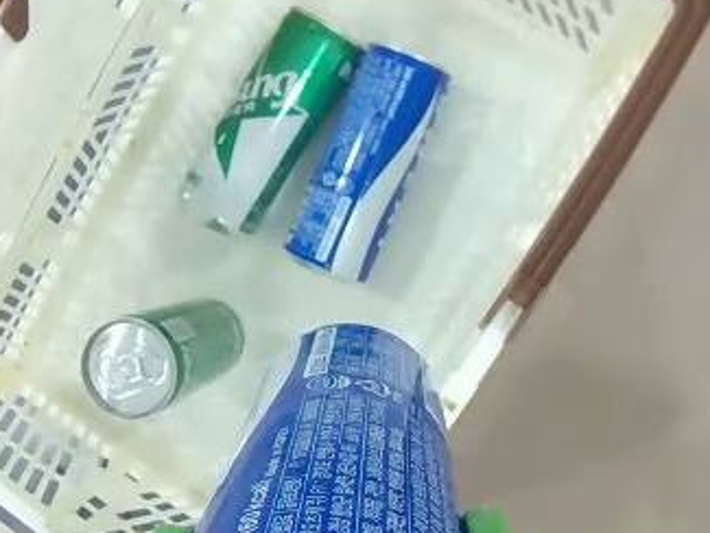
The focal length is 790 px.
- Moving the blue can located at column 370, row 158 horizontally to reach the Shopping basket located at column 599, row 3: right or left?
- right
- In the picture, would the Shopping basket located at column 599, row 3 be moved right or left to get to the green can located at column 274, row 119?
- left
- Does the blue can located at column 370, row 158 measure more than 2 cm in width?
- yes
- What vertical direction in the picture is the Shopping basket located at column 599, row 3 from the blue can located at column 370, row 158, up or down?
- up
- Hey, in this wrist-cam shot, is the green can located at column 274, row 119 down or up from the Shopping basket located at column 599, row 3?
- down
